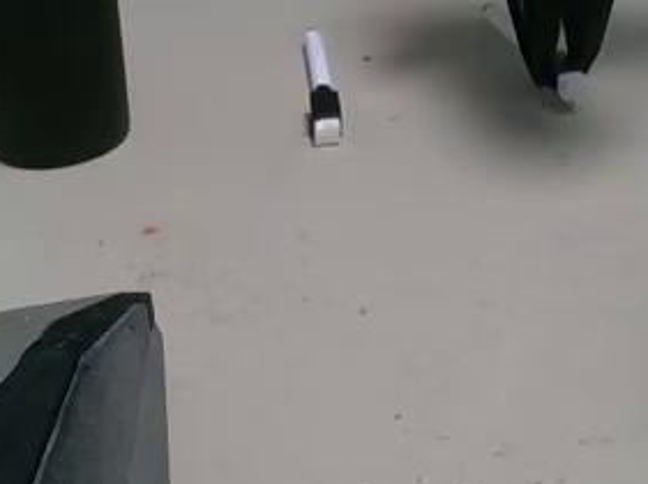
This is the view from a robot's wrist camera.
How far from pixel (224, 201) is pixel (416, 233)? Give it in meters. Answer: 0.07 m
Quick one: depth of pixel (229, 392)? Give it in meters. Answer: 0.25 m
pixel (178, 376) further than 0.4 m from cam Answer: No
